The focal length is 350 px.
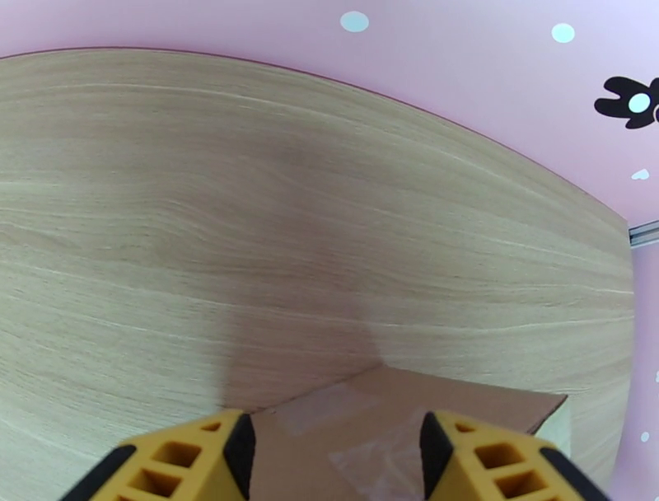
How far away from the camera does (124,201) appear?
0.687 ft

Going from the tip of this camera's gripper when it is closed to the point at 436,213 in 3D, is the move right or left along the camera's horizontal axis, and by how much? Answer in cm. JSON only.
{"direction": "right", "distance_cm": 8.7}

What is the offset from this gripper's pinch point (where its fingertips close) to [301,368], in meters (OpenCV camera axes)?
(-0.026, 0.030, 0.143)

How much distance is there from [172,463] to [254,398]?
159 millimetres

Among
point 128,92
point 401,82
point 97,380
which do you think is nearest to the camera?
point 97,380

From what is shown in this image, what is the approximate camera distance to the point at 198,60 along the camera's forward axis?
0.245 meters

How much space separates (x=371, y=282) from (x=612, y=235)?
1.594 ft

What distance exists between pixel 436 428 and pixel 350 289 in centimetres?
17.9

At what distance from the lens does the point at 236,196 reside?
23.9 cm

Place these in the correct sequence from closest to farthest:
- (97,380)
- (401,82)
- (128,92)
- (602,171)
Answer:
(97,380) < (128,92) < (401,82) < (602,171)

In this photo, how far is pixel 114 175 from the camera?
0.209 metres

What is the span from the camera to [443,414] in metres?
0.084

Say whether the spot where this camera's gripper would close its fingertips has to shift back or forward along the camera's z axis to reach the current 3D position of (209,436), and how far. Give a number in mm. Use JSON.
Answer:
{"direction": "back", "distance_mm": 19}

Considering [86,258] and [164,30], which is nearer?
[86,258]

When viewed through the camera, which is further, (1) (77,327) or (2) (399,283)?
(2) (399,283)

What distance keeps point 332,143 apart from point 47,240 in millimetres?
241

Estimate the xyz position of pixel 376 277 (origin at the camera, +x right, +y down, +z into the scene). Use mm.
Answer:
(32, 16, 265)

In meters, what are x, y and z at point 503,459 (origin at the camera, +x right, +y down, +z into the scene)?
(0.042, 0.050, 0.066)

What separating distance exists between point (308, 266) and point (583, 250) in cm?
39.3

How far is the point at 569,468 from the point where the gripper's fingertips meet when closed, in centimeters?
6.4

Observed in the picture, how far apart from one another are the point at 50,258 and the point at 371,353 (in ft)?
0.834

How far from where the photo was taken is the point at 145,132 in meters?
0.221

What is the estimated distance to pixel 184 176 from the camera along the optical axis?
0.228 metres

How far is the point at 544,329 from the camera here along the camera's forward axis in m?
0.328

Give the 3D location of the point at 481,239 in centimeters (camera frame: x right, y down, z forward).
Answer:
(14.1, -1.7, 31.2)

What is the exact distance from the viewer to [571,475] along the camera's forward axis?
0.047 meters

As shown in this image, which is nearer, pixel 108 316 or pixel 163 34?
pixel 108 316
